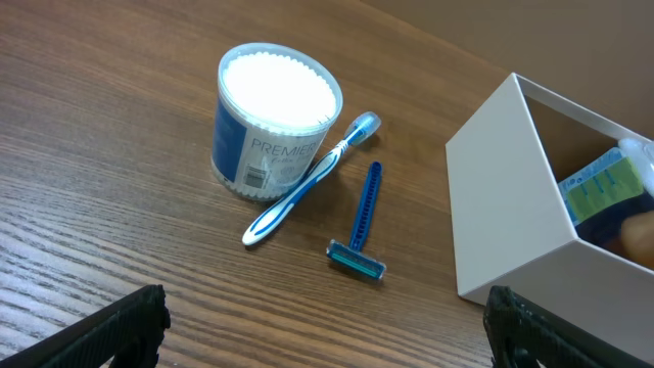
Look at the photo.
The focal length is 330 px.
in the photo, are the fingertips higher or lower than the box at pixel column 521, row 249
Lower.
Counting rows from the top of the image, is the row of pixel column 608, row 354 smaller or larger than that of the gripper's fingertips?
Larger.
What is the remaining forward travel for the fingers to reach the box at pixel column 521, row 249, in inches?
About 4.2 inches.
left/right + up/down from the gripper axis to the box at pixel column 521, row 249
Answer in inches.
5.1 inches to the right / 2.5 inches down.
